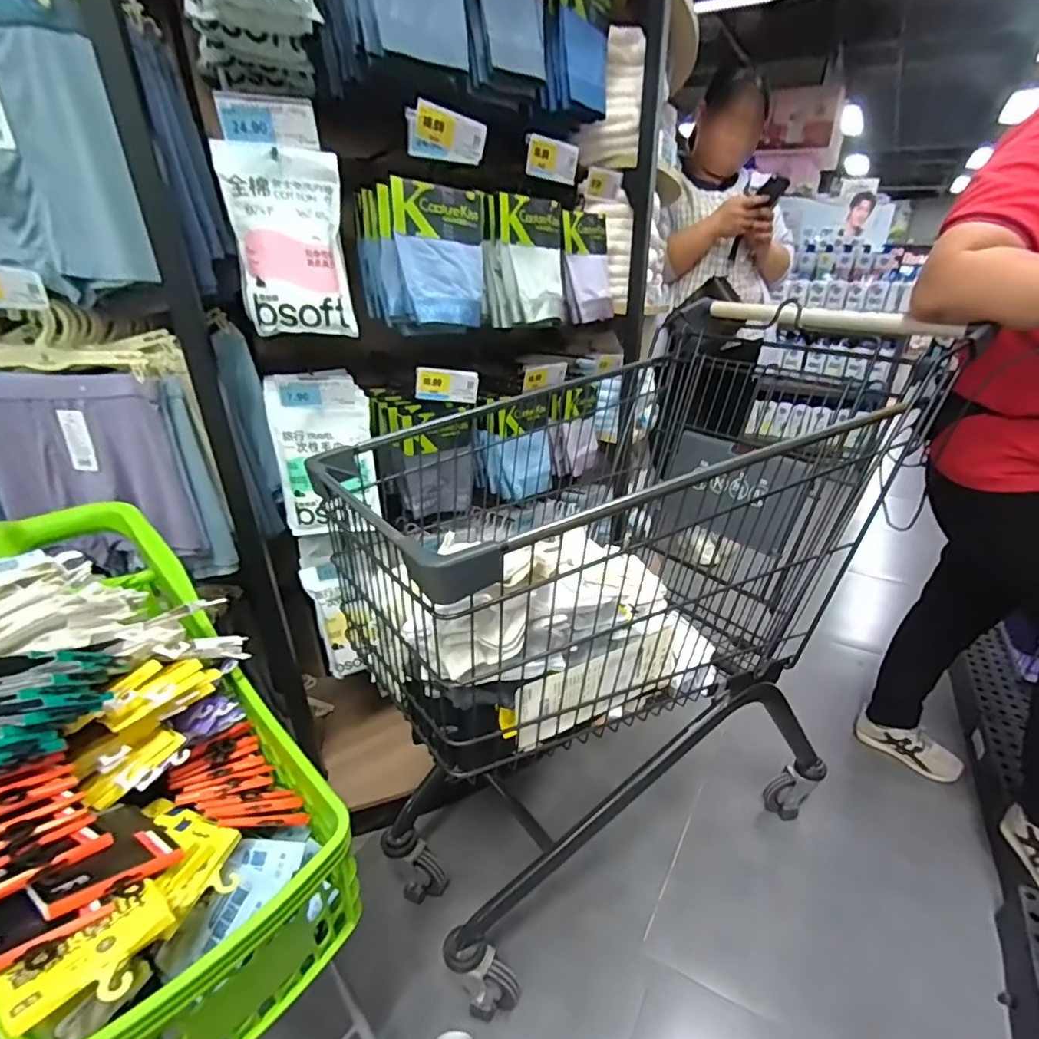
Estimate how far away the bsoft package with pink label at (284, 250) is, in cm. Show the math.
Opposite edges: (273, 144), (296, 334)
Real size: about 25.9 cm
Apparent size = sqrt((296 - 273)^2 + (334 - 144)^2) = 191 px
Focal length: about 540 px
Distance from the camera = focal length * real size / apparent size = 540 * 25.9 / 191 = 73.2 cm
